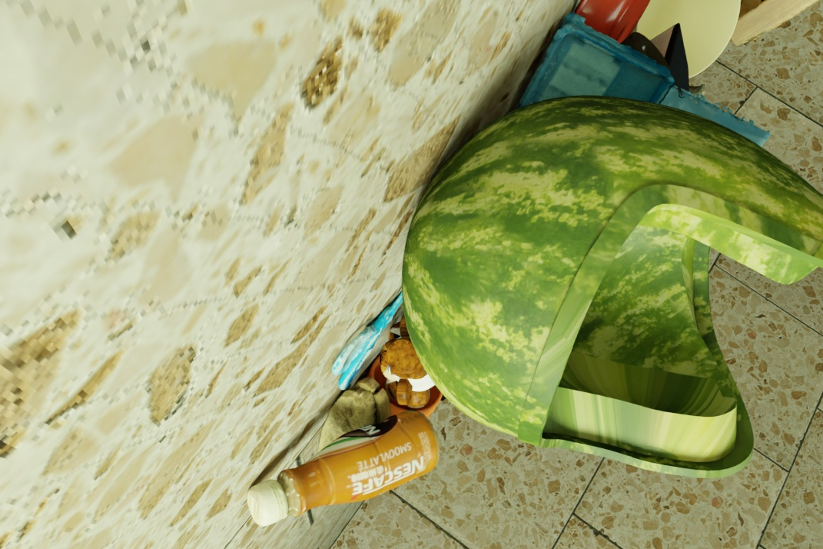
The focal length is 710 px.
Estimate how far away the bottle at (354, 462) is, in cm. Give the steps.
Opposite edges: (248, 511), (436, 436)
Physical span ≈ 17.1 cm
Span in pixels = sqrt((436 - 248)^2 + (511 - 436)^2) = 202 px
Depth = focal length * physical span / span in pixels = 710 * 17.1 / 202 = 60.1 cm
